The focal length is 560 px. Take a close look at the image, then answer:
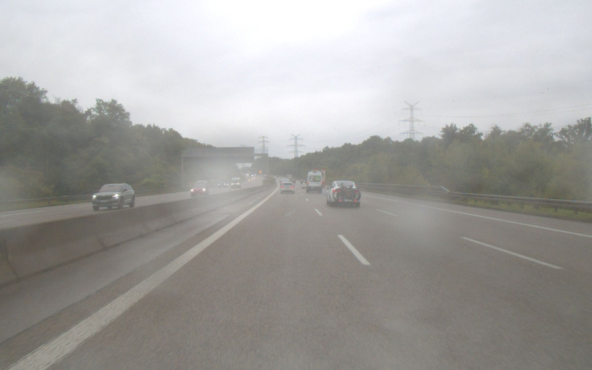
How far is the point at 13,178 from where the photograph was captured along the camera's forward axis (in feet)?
189

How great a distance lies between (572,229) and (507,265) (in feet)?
30.3

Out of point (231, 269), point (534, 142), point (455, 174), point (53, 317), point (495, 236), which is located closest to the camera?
point (53, 317)

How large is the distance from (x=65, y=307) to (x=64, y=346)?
1769mm

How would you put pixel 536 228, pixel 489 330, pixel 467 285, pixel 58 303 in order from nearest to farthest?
1. pixel 489 330
2. pixel 58 303
3. pixel 467 285
4. pixel 536 228

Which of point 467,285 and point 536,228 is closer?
point 467,285

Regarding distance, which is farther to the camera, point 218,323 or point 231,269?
point 231,269

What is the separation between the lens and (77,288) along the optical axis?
826 cm

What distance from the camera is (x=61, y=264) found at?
10323 millimetres

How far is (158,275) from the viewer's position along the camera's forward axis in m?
9.29

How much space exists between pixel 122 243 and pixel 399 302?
8.81 meters

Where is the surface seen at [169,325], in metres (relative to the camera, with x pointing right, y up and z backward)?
(-1.36, -1.44, -6.06)

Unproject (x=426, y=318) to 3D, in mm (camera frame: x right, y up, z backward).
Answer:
(1465, -1428, -6294)

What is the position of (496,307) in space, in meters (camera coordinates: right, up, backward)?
(2.52, -1.46, -7.04)

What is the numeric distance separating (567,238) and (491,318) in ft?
34.4

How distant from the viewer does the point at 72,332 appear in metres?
5.73

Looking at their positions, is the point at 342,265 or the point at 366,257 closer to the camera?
the point at 342,265

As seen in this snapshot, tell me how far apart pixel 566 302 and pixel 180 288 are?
5.26 metres

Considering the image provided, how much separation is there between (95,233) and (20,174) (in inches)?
2070

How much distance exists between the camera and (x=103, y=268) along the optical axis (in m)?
10.1

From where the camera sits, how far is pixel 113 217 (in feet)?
45.9

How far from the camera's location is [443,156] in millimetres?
59859

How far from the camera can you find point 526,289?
8.15 meters
